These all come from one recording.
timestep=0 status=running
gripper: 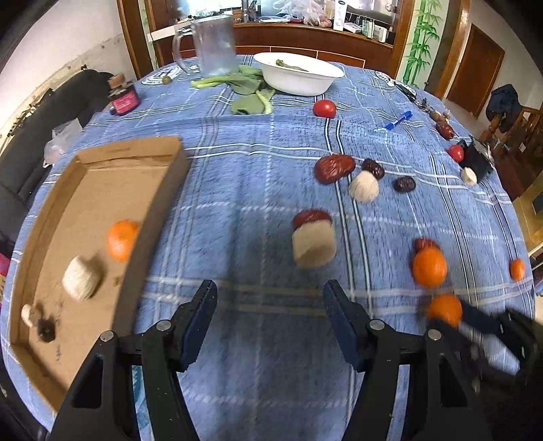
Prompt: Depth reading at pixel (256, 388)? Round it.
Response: Looks like 11 cm.

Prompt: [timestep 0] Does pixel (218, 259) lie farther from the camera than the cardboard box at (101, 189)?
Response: Nope.

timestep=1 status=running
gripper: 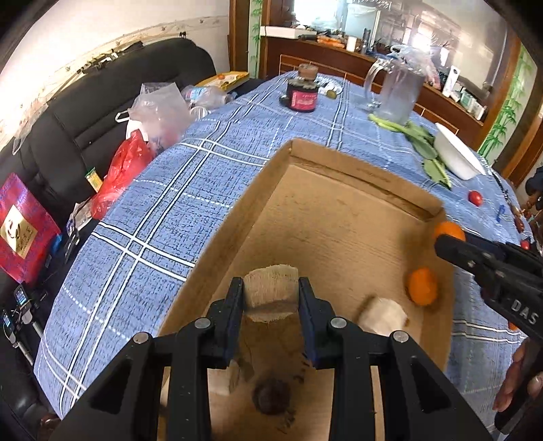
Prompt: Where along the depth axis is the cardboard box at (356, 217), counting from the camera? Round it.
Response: Its depth is about 21 cm.

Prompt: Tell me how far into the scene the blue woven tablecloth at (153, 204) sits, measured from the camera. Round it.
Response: The camera is 20 cm from the blue woven tablecloth at (153, 204).

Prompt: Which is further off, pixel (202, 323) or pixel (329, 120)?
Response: Pixel (329, 120), it's more distant.

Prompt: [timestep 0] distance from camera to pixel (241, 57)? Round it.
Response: Roughly 41 cm.

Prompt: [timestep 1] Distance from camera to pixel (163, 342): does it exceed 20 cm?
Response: Nope.

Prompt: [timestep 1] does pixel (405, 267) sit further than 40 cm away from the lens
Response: Nope.

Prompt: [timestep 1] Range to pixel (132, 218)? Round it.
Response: Close to 18 cm.

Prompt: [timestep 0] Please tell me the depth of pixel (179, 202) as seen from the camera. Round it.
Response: It's 19 cm away.

